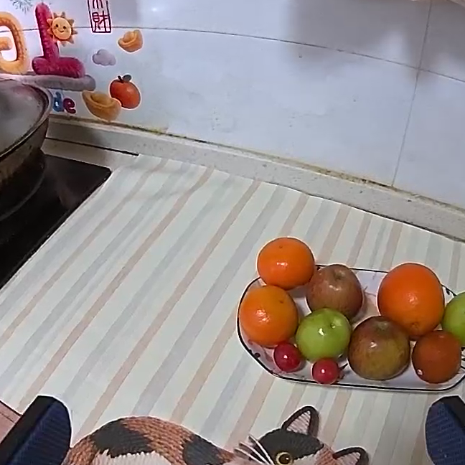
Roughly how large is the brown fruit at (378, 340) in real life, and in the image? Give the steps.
True span ≈ 6.3 cm
Endpoints: (378, 316), (378, 379)
Span in the image = 379 − 316 = 63 px
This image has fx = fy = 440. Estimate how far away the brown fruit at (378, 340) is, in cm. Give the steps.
Depth = focal length × true span ÷ span in the image = 440 × 6.3 ÷ 63 = 44.0 cm
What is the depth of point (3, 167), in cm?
49.7
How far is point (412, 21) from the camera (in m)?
0.420
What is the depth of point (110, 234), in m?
0.601
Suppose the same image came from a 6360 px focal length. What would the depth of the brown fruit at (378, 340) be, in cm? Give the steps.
Depth = focal length × true span ÷ span in the image = 6360 × 6.3 ÷ 63 = 636.0 cm
